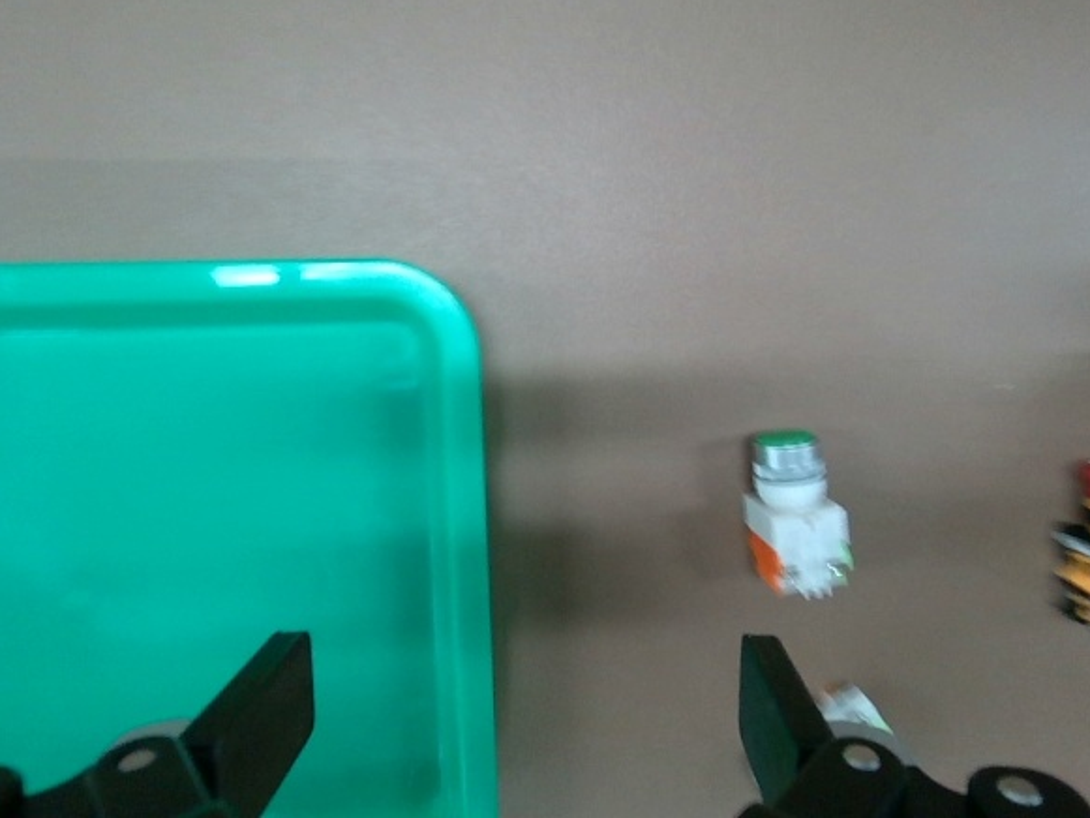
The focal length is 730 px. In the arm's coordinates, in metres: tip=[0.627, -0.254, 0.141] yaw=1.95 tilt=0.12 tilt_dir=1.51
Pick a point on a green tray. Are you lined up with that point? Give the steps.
Green tray: pixel (224, 456)
Going straight down, the gripper lands at: (512, 476)
Gap right in the picture: about -0.116 m
Gap up in the picture: about 0.013 m
Picture right, in the arm's axes = (cos(yaw), sin(yaw)) = (cos(1.95), sin(1.95)) = (-0.370, 0.929)
Picture up, in the arm's axes = (-sin(yaw), cos(yaw)) = (-0.929, -0.370)
Move = gap right * picture right + gap up * picture up = -0.116 * (-0.370, 0.929) + 0.013 * (-0.929, -0.370) = (0.031, -0.113) m
Target = tip + move = (0.627, -0.254) + (0.031, -0.113) = (0.658, -0.367) m
Distance to move = sqrt(0.031^2 + (-0.113)^2) = 0.117 m
Lined up (within 0.02 m)? 0.117 >= 0.02, so no
